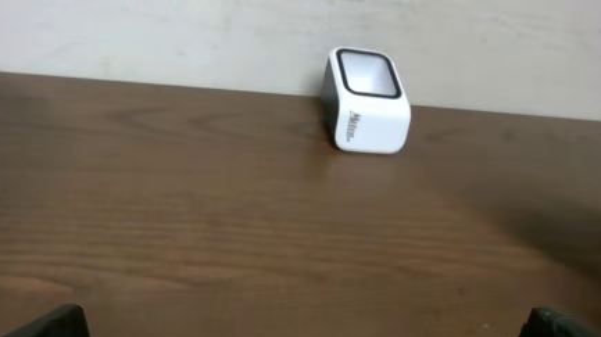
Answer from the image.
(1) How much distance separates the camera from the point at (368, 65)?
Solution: 0.544 m
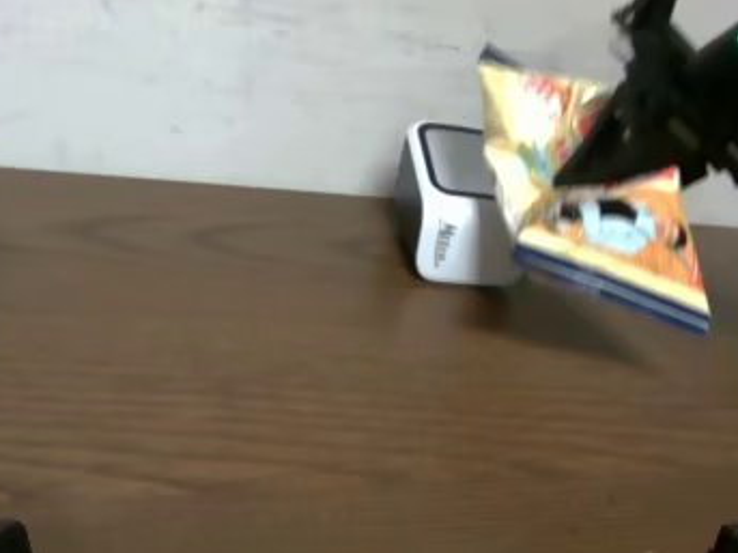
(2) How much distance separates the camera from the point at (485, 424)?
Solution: 0.394 m
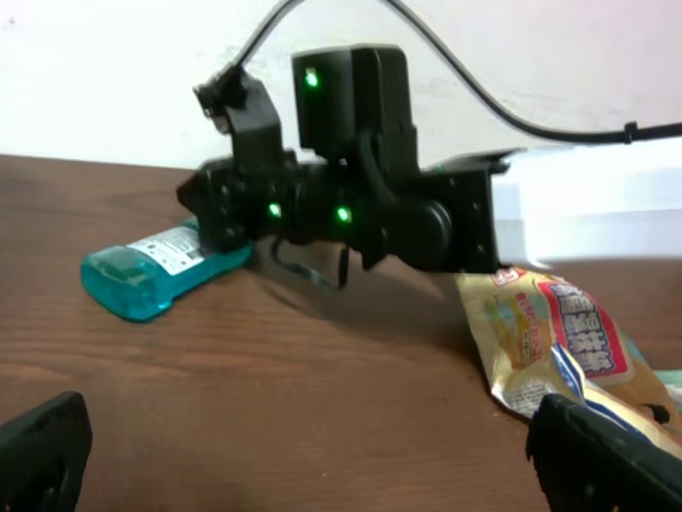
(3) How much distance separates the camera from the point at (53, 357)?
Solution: 0.294 m
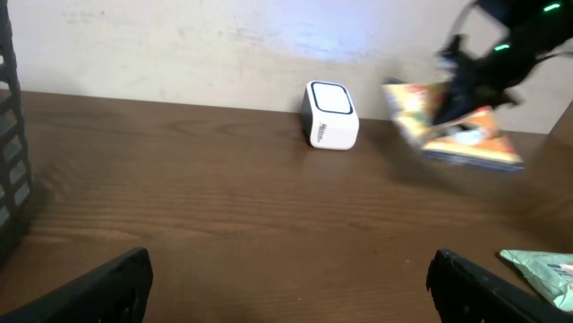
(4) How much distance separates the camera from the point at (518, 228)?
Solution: 0.437 m
